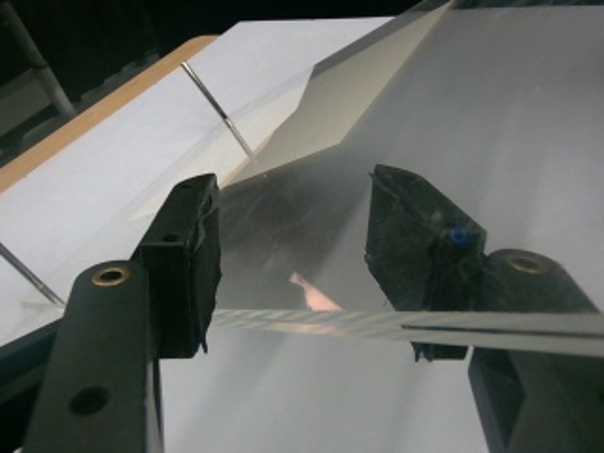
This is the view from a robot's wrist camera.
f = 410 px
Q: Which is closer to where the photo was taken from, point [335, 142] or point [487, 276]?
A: point [487, 276]
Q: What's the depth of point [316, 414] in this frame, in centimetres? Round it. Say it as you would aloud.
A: nineteen centimetres
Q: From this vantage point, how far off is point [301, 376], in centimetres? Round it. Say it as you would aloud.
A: twenty centimetres
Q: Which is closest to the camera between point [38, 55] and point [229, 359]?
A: point [229, 359]
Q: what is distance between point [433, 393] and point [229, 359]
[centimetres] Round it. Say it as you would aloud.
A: ten centimetres
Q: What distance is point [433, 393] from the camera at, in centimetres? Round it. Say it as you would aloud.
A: nineteen centimetres
